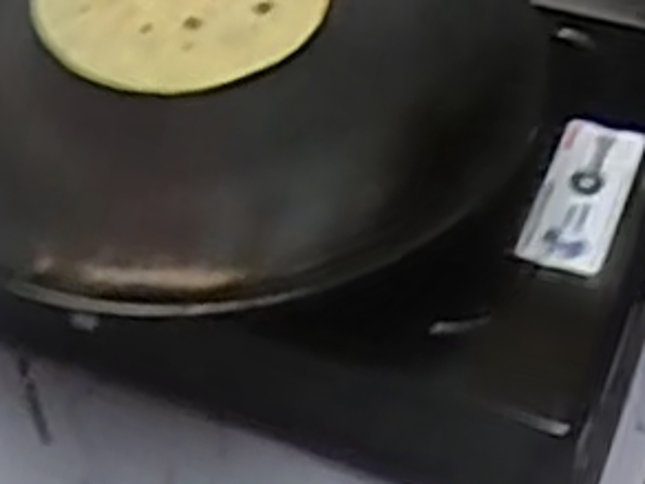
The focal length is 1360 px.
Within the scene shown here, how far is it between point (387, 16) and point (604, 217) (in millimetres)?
143

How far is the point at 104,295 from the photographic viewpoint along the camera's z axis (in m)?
0.542

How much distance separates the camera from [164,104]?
63.5cm

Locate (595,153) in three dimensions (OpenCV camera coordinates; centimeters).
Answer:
(13.2, -4.3, 66.2)

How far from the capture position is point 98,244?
1.837 ft

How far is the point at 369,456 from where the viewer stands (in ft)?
2.048

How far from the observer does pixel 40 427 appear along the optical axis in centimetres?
67.2

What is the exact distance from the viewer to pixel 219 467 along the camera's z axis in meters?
0.648

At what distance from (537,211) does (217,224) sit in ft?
0.511

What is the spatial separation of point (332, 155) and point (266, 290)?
0.282 feet

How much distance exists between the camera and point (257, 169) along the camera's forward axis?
593mm

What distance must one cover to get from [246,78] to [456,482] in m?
0.209

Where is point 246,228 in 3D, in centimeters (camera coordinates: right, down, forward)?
(-3.2, -0.6, 56.6)

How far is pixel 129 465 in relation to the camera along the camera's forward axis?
0.649 m

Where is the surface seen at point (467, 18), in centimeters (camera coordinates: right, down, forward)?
(7.1, -11.0, 67.3)

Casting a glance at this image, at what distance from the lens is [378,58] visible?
0.648 metres

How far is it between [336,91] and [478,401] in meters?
0.156

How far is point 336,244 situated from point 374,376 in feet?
0.195
